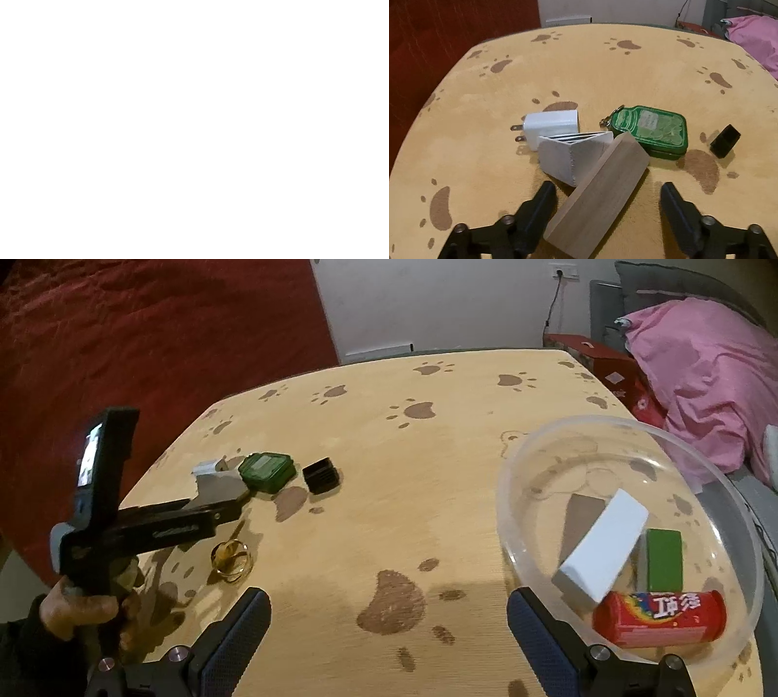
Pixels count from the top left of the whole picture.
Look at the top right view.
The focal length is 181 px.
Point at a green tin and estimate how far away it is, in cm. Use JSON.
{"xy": [654, 129], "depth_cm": 14.2}
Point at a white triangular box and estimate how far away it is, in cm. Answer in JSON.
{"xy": [569, 156], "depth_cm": 10.9}
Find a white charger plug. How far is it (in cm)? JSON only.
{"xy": [550, 125], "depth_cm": 12.8}
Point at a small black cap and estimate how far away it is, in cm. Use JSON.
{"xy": [726, 141], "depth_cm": 13.6}
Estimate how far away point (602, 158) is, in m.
0.114
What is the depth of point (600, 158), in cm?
11.5
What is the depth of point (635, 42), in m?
0.295
